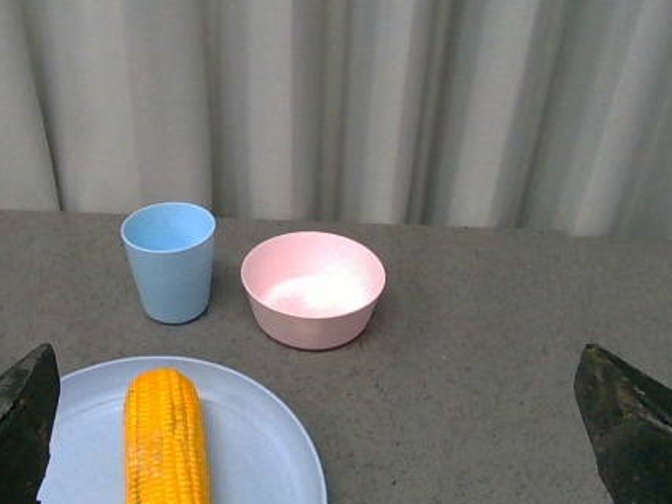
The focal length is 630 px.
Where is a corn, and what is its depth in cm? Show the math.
Location: (167, 477)
Opposite edges: (123, 481), (209, 478)
Size in the image = √((209 − 123)² + (481 − 478)²) = 86 px
True size ≈ 4.8 cm
Distance from the camera = focal length × true size / size in the image = 630 × 4.8 / 86 = 35.2 cm
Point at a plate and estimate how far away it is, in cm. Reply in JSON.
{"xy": [276, 481], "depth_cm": 38.9}
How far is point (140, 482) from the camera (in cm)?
34.4
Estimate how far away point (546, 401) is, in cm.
45.6
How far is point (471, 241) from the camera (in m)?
0.65
